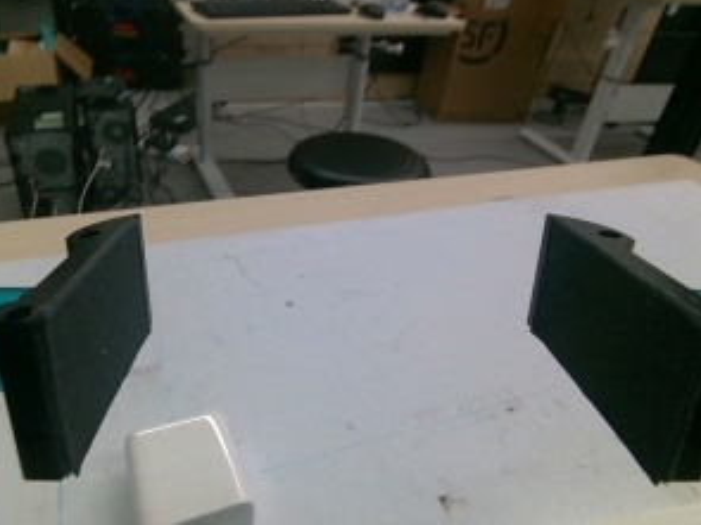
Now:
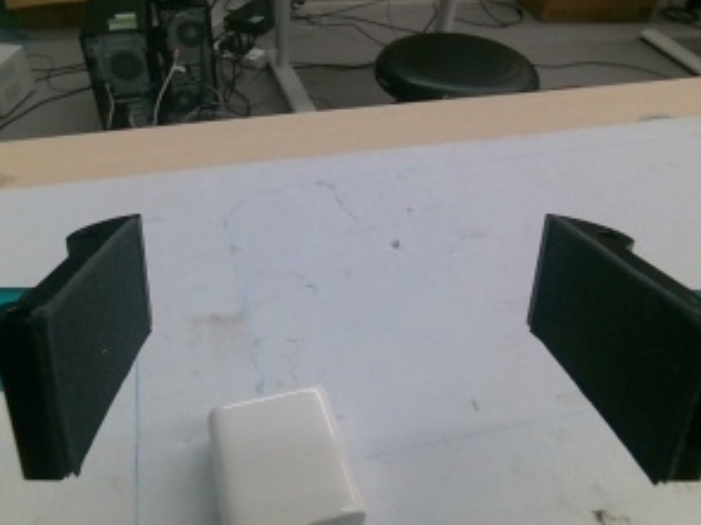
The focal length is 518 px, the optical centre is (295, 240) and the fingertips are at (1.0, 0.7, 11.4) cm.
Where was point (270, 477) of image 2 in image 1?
[175, 482]
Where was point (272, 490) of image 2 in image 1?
[176, 491]
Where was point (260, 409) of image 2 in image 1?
[167, 433]
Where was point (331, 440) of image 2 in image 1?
[224, 450]
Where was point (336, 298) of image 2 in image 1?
[237, 348]
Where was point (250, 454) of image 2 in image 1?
[158, 466]
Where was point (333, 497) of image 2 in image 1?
[225, 493]
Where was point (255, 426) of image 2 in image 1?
[163, 445]
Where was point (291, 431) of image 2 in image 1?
[193, 446]
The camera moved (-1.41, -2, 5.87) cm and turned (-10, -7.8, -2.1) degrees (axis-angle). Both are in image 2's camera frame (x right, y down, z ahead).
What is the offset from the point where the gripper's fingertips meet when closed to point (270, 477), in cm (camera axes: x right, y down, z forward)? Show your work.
Same point in image 1: (175, 482)
Lens distortion: small
Corrected for the turn = (175, 482) rotated by (10, 7.8, 2.1) degrees = (246, 372)
Disparity in y = 372 - 477 = -105 px
Pixels from centre = 372 - 240 = 132 px
Depth = (focal length * move down - pixels from centre * move ahead) / disparity = (518 * (-2) - 132 * 5.87) / (-105) = (-1036 - 774.84) / (-105) = -1810.84 / (-105) = 17.2 cm
Right of the camera = (x - centre x) * depth / focal length = (270 - 295) * 17.2 / 518 = -0.8 cm
Down from the camera = (y - centre y) * depth / focal length = (477 - 240) * 17.2 / 518 = 7.9 cm
From the fingertips = (right, down, depth) - fingertips = (-0.8, 7.9, 17.2) - (1.0, 0.7, 11.4) = (-1.8, 7.2, 5.8) cm
Would closing now pinch that exact spot? no
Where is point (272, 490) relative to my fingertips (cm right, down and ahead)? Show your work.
Same point in image 1: (176, 491)
Lens distortion: small
Corrected for the turn = (176, 491) rotated by (10, 7.8, 2.1) degrees = (247, 380)
Disparity in y = 380 - 490 = -110 px
Pixels from centre = 380 - 240 = 140 px
Depth = (focal length * move down - pixels from centre * move ahead) / disparity = (518 * (-2) - 140 * 5.87) / (-110) = (-1036 - 821.8) / (-110) = -1857.8 / (-110) = 16.9 cm
Right of the camera = (x - centre x) * depth / focal length = (272 - 295) * 16.9 / 518 = -0.8 cm
Down from the camera = (y - centre y) * depth / focal length = (490 - 240) * 16.9 / 518 = 8.2 cm
From the fingertips = (right, down, depth) - fingertips = (-0.8, 8.2, 16.9) - (1.0, 0.7, 11.4) = (-1.8, 7.5, 5.5) cm
Would closing now pinch that exact spot? no
